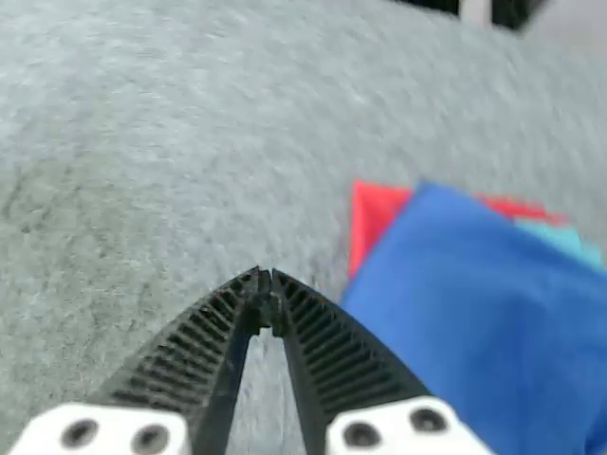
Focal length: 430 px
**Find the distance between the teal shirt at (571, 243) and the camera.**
30.8 centimeters from the camera.

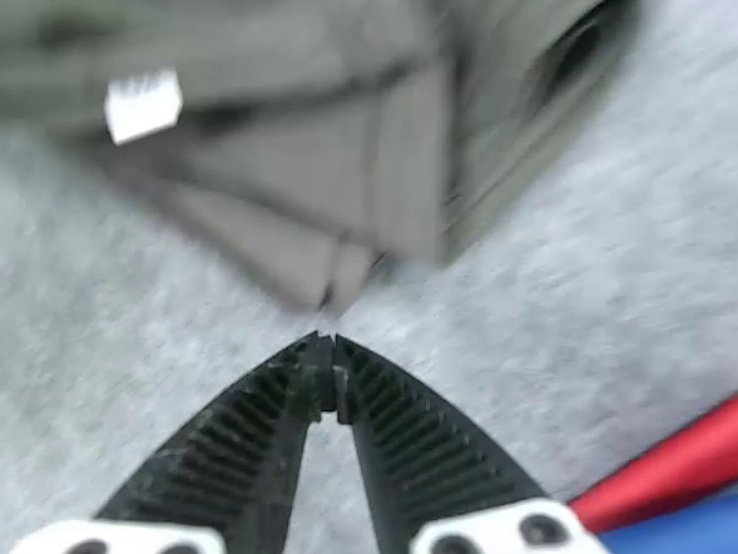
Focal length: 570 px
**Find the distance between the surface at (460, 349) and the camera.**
21.1 centimeters from the camera.

